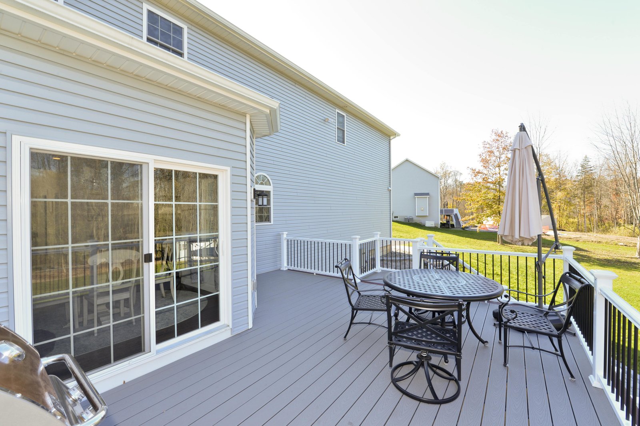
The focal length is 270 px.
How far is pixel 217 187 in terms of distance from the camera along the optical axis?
130 inches

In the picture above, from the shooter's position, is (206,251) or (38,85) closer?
(38,85)

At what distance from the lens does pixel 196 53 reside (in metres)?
5.75

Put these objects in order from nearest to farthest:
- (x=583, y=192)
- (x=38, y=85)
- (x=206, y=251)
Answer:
(x=38, y=85) < (x=206, y=251) < (x=583, y=192)

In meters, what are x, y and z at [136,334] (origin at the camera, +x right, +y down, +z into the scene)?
(-1.76, 1.16, 2.63)

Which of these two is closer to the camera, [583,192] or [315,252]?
[315,252]

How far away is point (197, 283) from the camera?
3.11m

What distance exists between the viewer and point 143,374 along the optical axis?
2.58 meters

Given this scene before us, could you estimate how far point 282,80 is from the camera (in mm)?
7629

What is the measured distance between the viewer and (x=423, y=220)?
24.5 metres

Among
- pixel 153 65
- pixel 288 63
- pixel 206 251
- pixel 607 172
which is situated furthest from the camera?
pixel 607 172

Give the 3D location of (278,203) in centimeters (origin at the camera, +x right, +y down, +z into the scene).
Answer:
(-109, -25, 723)

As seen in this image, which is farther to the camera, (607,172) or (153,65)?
(607,172)

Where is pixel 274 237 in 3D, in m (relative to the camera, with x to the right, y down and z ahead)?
(-1.17, 0.64, 7.05)

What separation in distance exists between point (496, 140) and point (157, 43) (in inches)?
541

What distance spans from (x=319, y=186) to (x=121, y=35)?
689 centimetres

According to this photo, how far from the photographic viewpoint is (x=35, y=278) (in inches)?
80.7

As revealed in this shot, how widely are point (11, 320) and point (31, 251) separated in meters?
0.48

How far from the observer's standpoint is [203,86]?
9.24ft

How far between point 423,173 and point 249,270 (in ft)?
76.8

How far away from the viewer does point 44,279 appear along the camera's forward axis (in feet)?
6.88

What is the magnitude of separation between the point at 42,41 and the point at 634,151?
1542 centimetres

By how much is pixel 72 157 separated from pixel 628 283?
11489 millimetres
